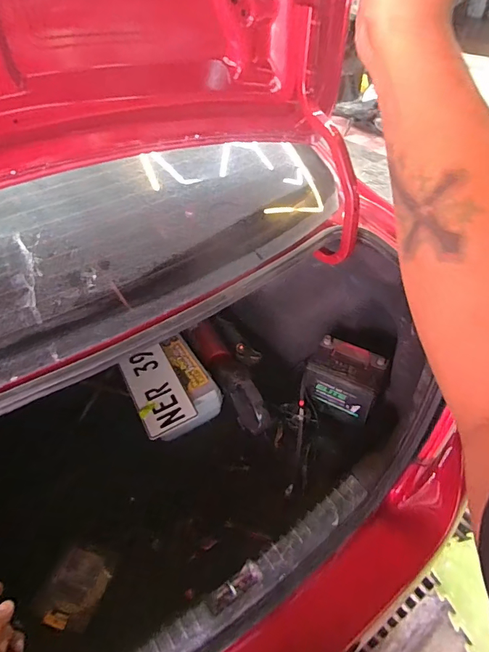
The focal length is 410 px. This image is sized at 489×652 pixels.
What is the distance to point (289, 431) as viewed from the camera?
1.17m

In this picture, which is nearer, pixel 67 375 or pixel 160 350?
pixel 67 375

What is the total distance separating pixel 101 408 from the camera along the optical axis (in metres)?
1.28

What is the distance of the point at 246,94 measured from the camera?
71.8cm

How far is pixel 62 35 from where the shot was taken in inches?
21.37

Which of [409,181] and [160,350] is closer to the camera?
[409,181]

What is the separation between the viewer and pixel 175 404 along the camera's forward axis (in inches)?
45.24

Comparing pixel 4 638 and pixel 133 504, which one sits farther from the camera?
pixel 133 504

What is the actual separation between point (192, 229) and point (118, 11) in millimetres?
319

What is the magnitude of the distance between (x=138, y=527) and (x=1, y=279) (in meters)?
0.75

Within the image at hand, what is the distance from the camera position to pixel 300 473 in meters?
1.10

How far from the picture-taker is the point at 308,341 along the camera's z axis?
4.180ft

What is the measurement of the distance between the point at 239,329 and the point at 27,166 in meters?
0.87

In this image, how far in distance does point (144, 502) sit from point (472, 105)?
1136 mm

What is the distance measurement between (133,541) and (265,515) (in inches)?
13.39

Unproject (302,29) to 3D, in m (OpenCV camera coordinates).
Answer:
(0.095, -0.486, 0.679)

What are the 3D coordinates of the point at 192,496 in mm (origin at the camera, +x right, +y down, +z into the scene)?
(-141, 462, 1123)

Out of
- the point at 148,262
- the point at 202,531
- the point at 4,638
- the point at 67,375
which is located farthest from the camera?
the point at 202,531

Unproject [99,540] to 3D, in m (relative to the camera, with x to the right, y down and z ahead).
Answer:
(-0.367, 0.541, 1.044)

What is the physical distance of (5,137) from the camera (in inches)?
21.87

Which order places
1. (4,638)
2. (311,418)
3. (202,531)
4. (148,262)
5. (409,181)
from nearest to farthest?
(409,181) → (4,638) → (148,262) → (202,531) → (311,418)

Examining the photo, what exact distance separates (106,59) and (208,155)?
252 millimetres

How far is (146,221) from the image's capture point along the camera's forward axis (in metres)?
0.72
